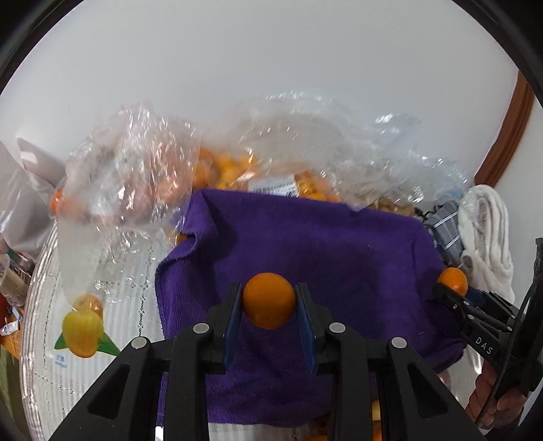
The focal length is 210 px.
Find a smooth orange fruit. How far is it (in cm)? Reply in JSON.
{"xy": [268, 299], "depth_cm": 10.2}
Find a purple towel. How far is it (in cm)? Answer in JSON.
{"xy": [372, 265], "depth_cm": 23.4}
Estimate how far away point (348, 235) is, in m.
0.253
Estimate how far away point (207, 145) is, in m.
0.238
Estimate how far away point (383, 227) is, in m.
0.259
